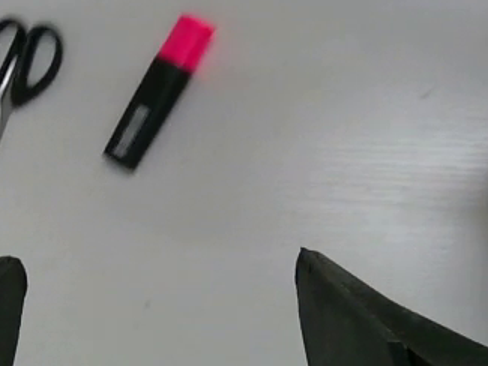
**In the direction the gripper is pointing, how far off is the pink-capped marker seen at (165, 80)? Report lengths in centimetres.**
21.0 cm

